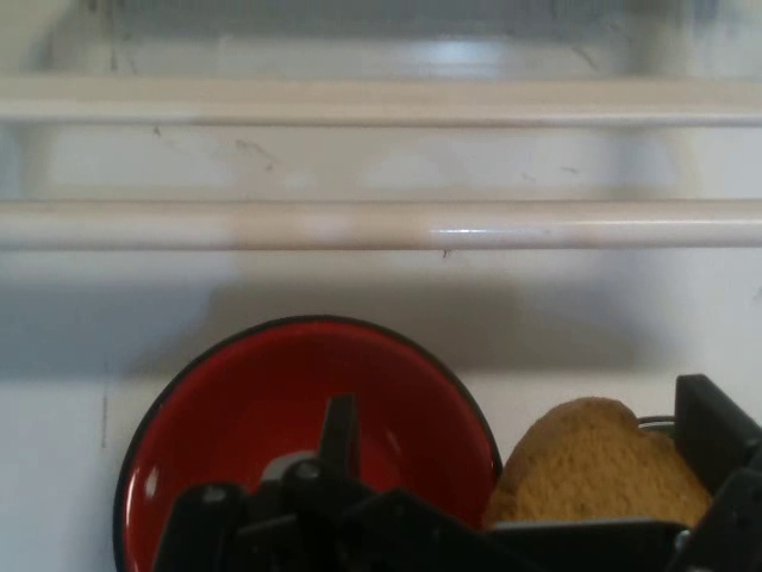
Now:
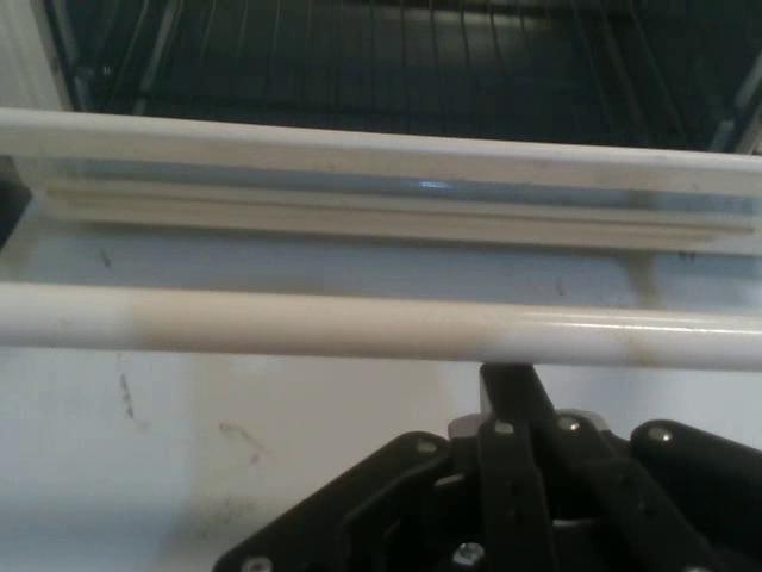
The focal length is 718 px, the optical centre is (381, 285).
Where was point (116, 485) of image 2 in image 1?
[152, 191]
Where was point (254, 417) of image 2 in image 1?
[266, 135]
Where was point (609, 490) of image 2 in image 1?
on the gripper
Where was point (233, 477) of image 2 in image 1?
[252, 183]
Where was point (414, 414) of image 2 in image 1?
[410, 128]
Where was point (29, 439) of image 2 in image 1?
[73, 155]
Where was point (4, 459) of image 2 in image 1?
[54, 172]
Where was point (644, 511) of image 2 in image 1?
on the gripper
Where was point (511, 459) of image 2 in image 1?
on the gripper
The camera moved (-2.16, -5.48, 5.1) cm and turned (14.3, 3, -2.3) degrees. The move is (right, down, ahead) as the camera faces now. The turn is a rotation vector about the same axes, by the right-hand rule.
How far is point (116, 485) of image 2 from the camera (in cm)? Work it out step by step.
Same point in image 1: (152, 191)
Lens distortion: small
With the camera's turn undone = (152, 191) rotated by (-14.3, -3, 2.3) degrees = (111, 361)
Disparity in y = 361 − 485 = -124 px
Pixels from centre = 361 − 285 = 76 px
Depth = (focal length × move down − pixels from centre × move ahead) / disparity = (718 × (-5.48) − 76 × 5.1) / (-124) = (-3934.64 − 387.6) / (-124) = -4322.24 / (-124) = 34.9 cm
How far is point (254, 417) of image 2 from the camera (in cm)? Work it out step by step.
Same point in image 1: (266, 135)
Lens distortion: small
With the camera's turn undone = (266, 135) rotated by (-14.3, -3, 2.3) degrees = (232, 311)
Disparity in y = 311 − 417 = -106 px
Pixels from centre = 311 − 285 = 26 px
Depth = (focal length × move down − pixels from centre × move ahead) / disparity = (718 × (-5.48) − 26 × 5.1) / (-106) = (-3934.64 − 132.6) / (-106) = -4067.24 / (-106) = 38.4 cm
